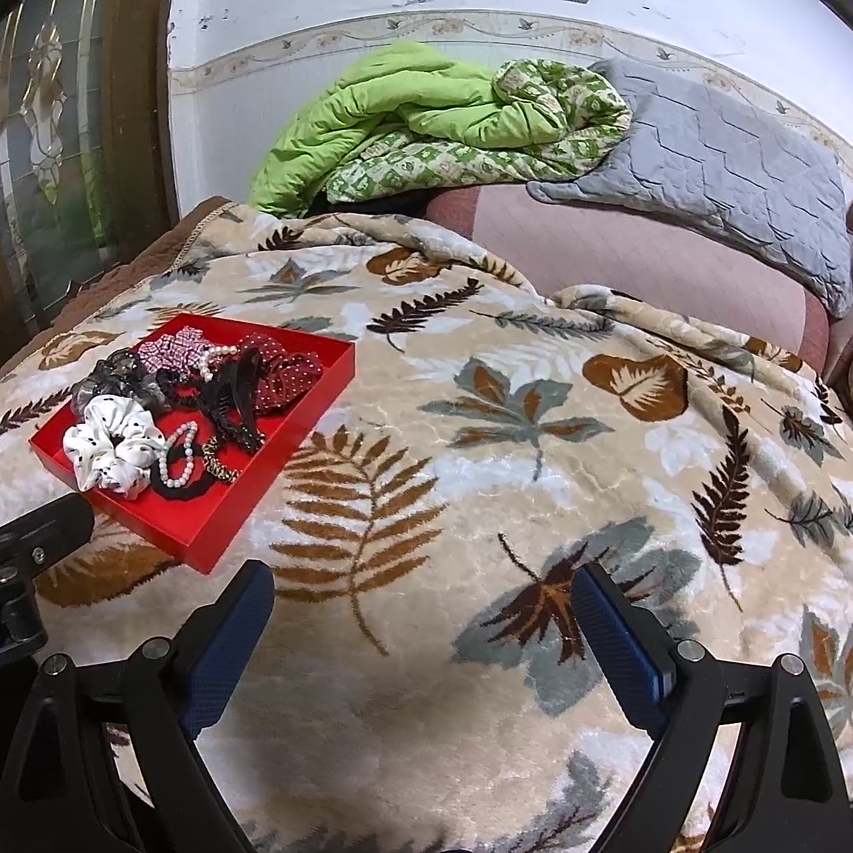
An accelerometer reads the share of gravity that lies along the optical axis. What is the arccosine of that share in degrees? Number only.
49
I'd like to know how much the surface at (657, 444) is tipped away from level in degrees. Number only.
0
